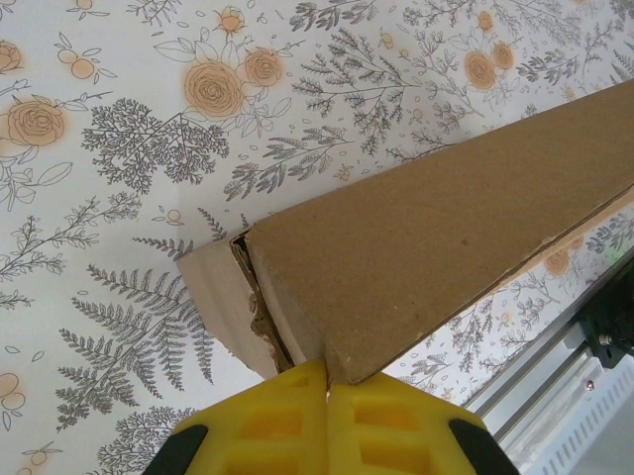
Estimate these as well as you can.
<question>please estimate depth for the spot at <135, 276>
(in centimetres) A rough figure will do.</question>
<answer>The camera is 23cm from the spot at <135, 276>.</answer>
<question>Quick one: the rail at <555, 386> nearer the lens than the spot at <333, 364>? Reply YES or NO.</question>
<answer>NO</answer>
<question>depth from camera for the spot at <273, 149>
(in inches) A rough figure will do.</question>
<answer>The camera is 11in from the spot at <273, 149>.</answer>
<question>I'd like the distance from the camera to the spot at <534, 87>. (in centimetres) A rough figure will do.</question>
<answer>I'd say 41cm.</answer>
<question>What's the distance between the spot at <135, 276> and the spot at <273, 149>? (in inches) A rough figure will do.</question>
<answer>Close to 5in.</answer>
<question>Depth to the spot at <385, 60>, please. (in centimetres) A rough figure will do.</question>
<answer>Roughly 33cm from the viewpoint.</answer>
